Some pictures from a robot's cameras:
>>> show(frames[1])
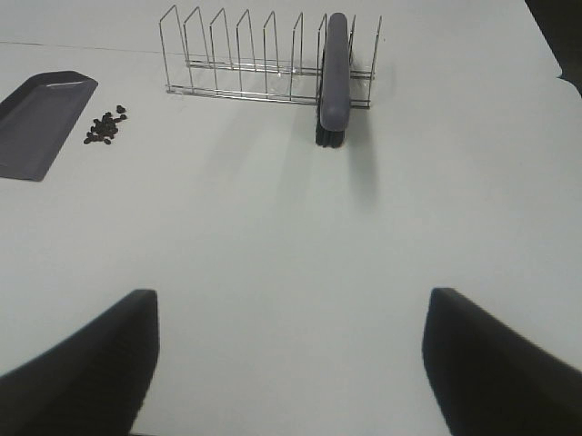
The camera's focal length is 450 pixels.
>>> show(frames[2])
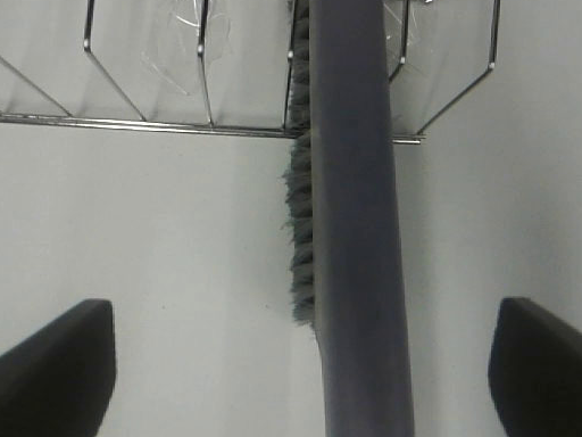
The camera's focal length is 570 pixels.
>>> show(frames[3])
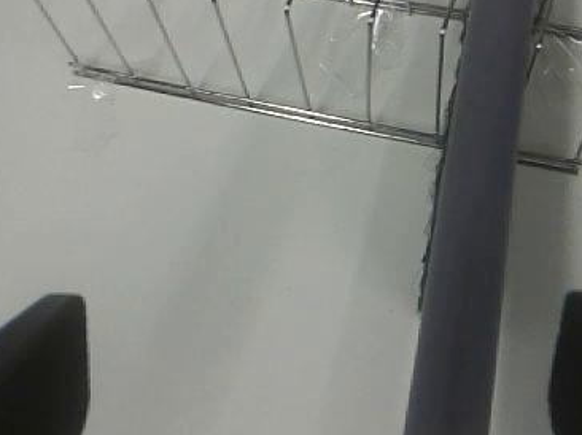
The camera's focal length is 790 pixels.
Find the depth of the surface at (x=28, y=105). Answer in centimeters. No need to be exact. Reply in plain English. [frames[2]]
It's roughly 31 cm from the lens.
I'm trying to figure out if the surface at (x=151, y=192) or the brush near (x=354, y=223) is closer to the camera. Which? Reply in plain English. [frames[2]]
The brush near (x=354, y=223) is closer.
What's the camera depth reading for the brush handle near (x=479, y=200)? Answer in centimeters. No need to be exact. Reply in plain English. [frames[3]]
30 cm or so.
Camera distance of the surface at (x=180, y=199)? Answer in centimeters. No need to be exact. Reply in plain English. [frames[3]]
Roughly 45 cm.
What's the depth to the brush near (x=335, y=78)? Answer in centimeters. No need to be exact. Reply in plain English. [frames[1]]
45 cm, roughly.
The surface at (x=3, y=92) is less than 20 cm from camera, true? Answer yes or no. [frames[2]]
No.
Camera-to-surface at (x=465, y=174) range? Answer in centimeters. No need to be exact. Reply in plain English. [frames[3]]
Somewhere near 31 cm.
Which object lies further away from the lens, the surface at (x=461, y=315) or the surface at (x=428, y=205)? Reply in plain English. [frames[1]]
the surface at (x=428, y=205)
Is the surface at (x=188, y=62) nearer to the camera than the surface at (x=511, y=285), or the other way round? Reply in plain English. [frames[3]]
The surface at (x=511, y=285).
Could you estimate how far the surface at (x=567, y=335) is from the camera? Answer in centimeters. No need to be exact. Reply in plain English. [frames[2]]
About 10 cm.
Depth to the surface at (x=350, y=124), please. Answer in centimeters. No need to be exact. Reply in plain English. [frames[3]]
45 cm.
